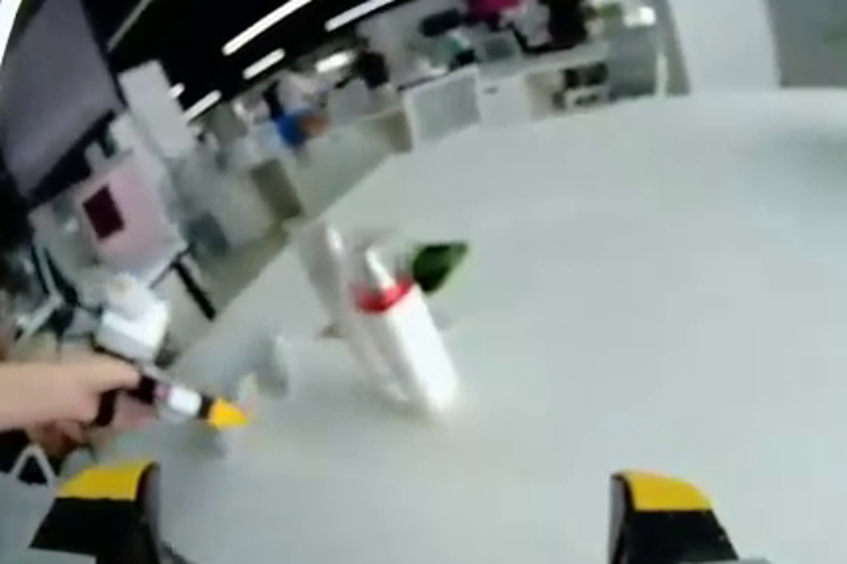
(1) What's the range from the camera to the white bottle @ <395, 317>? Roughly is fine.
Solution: Approx. 29 cm
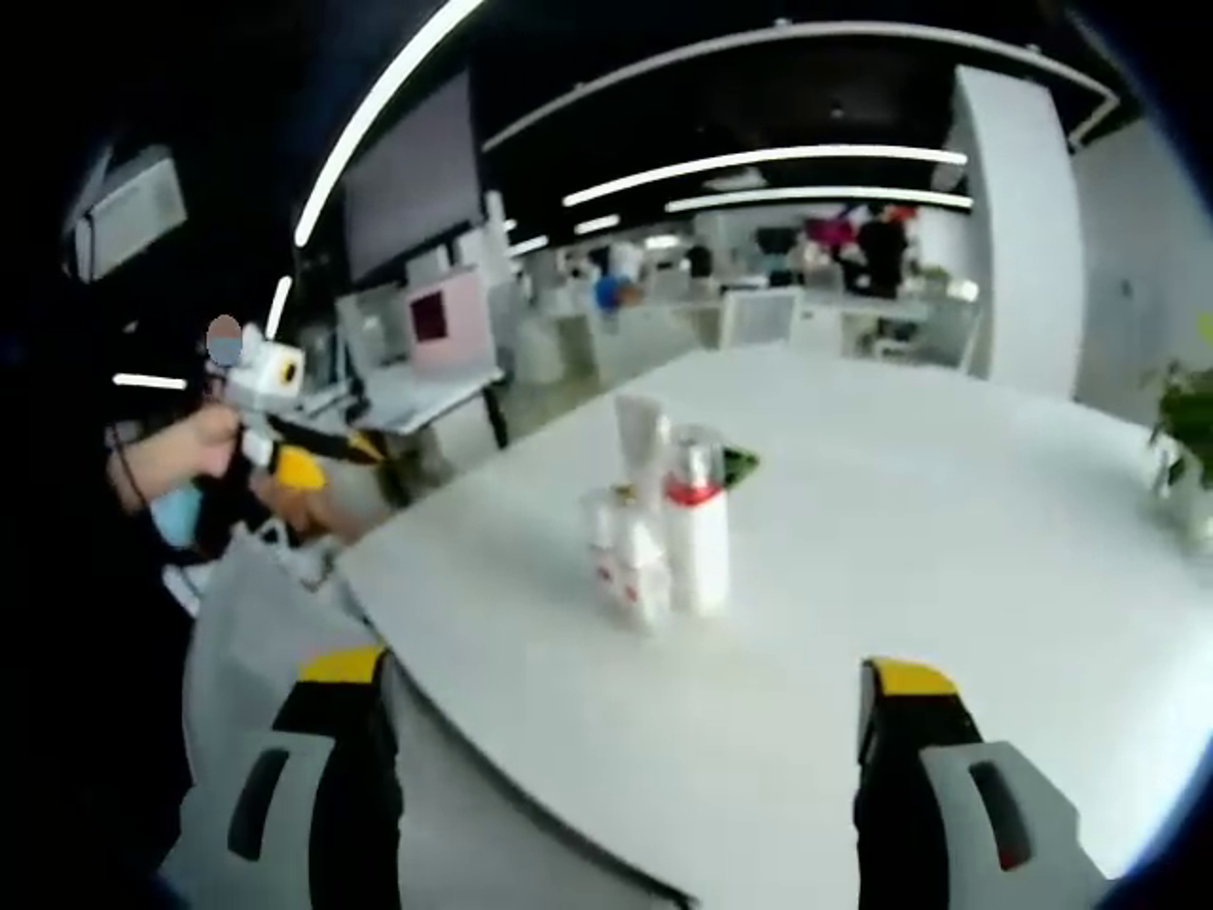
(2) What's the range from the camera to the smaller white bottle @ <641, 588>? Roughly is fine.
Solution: Approx. 30 cm
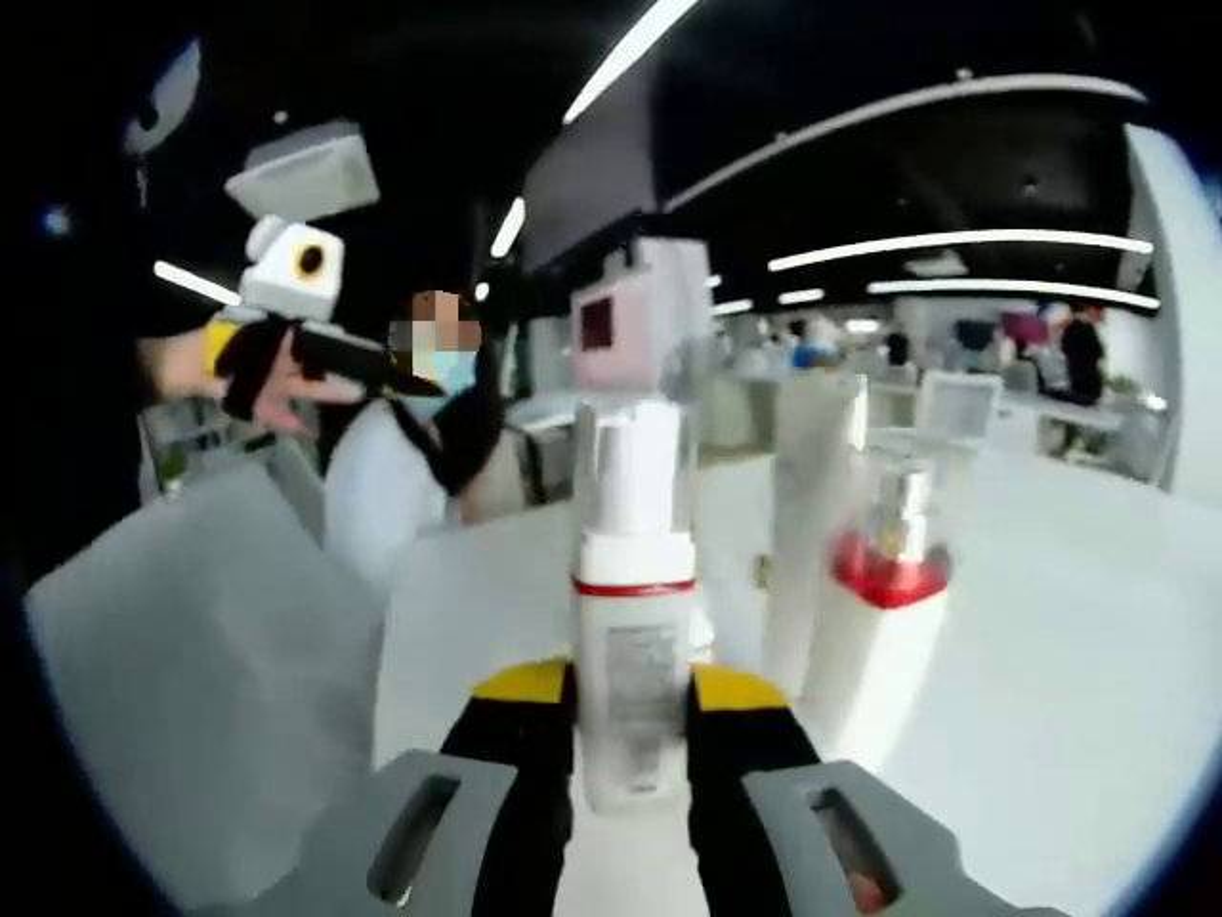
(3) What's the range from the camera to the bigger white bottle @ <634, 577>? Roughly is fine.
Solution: Approx. 8 cm
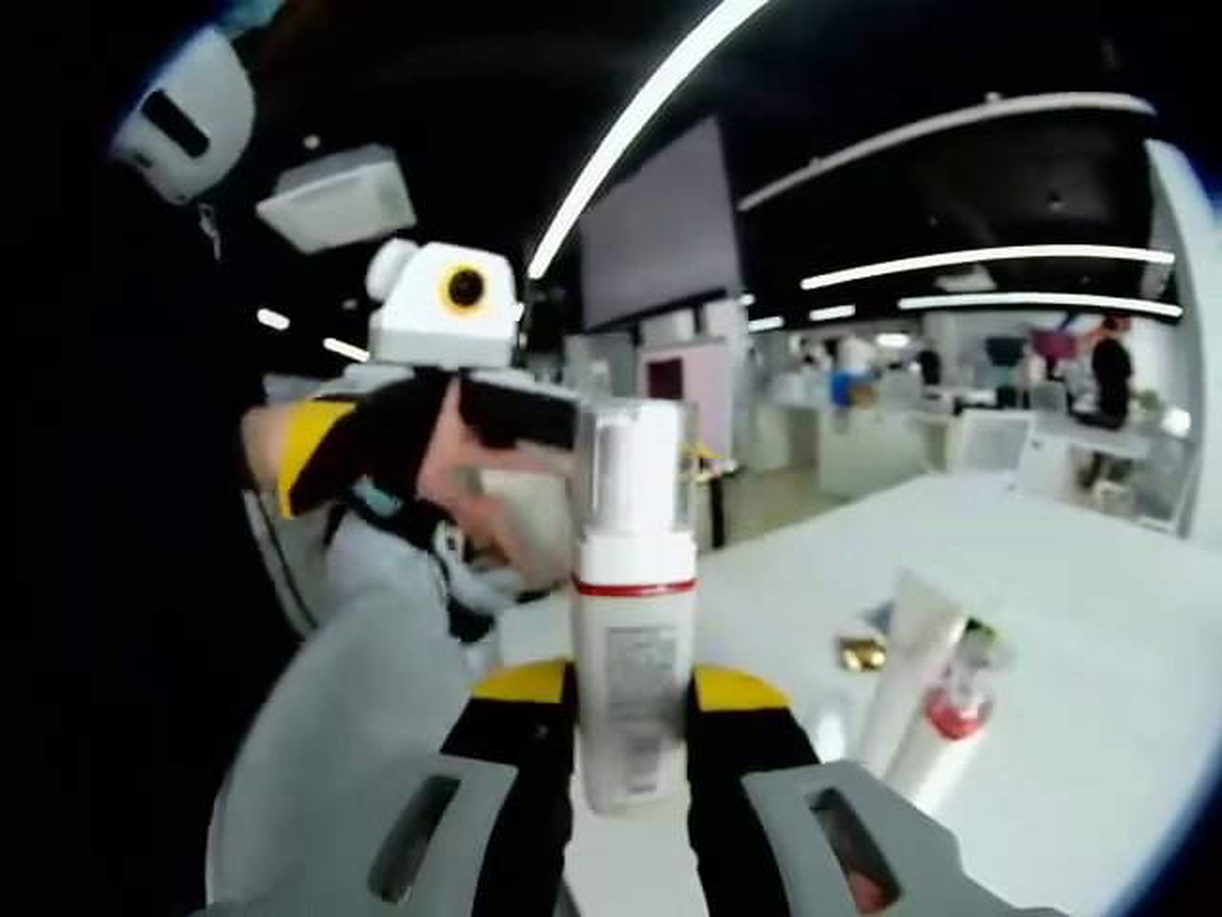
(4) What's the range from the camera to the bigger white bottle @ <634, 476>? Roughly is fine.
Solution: Approx. 8 cm
